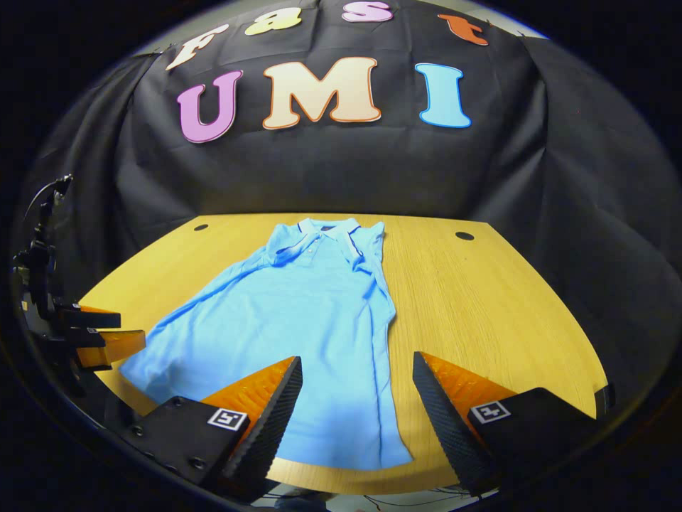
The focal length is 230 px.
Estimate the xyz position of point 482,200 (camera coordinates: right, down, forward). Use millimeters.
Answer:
(493, -225, 668)

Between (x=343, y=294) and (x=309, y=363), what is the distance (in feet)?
0.49

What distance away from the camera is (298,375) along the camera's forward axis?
127mm

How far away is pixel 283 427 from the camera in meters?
0.08

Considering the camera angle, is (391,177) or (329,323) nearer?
(329,323)

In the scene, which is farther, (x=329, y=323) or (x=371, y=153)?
(x=371, y=153)

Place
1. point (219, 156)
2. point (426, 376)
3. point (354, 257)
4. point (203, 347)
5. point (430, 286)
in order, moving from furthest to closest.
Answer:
point (219, 156), point (354, 257), point (430, 286), point (203, 347), point (426, 376)

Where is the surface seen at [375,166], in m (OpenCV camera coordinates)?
(0.101, -0.307, 0.634)

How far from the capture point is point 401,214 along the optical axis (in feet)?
2.35

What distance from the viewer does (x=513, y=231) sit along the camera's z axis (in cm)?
70.1

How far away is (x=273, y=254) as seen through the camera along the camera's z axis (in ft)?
1.56

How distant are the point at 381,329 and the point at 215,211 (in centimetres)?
75.4

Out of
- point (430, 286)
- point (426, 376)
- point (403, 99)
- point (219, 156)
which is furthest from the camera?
point (219, 156)

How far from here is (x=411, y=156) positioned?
603mm

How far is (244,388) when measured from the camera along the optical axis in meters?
0.09

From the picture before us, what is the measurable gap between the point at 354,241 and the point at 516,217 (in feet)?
2.19

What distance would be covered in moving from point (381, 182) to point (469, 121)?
0.39 meters

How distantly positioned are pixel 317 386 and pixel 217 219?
0.75 metres

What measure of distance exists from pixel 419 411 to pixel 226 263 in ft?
1.59

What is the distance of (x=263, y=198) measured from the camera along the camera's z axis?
723 mm

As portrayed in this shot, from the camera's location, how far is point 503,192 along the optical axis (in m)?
0.64

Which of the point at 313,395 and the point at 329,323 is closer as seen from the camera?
the point at 313,395

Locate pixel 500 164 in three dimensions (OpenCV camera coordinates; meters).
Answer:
(0.542, -0.366, 0.580)
